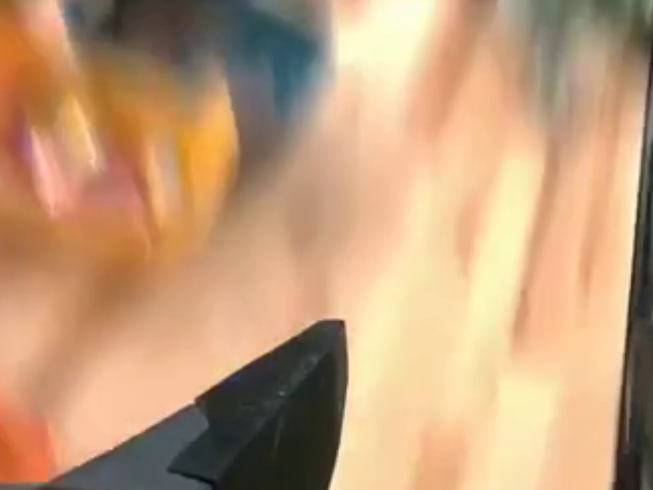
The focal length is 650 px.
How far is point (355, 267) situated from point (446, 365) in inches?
3.47

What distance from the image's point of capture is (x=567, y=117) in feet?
1.935

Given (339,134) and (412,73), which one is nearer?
(339,134)

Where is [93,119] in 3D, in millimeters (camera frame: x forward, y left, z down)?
(413, 135, -74)

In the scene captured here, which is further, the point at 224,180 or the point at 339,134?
the point at 339,134

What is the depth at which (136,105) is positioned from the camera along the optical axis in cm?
40.9

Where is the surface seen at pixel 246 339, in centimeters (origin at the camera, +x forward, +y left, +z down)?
(39.2, 4.4, 5.5)

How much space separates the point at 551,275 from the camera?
1.594 feet

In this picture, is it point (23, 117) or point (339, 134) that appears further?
point (339, 134)

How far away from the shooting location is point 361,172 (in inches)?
18.83

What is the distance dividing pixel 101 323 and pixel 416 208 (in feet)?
0.730

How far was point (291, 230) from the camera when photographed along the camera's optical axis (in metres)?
0.437

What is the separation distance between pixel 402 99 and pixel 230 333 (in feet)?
0.813

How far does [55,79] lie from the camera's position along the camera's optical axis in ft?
1.336

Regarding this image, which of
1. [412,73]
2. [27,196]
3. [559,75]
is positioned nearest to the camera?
[27,196]

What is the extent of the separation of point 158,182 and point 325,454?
33.2 centimetres

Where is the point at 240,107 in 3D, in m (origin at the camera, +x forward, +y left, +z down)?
(0.462, 0.056, -0.094)

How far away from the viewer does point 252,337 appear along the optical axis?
39.3 cm

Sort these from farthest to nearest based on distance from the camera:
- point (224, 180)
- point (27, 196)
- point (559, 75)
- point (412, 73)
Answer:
1. point (559, 75)
2. point (412, 73)
3. point (224, 180)
4. point (27, 196)

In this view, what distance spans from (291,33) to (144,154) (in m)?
0.126

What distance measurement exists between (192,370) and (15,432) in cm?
8.7

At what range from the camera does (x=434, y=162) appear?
1.662ft

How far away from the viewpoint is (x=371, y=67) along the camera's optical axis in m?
0.538
